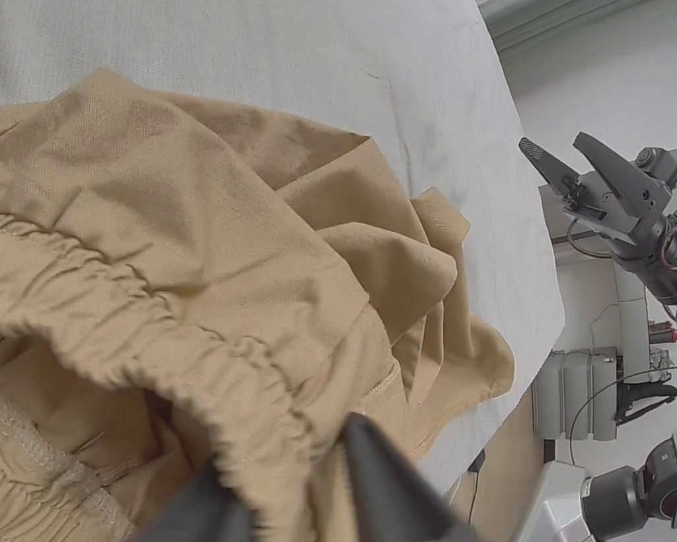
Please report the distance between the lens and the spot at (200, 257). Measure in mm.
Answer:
93 mm.
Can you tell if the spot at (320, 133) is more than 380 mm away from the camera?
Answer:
No.
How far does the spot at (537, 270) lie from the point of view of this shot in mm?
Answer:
739 mm.
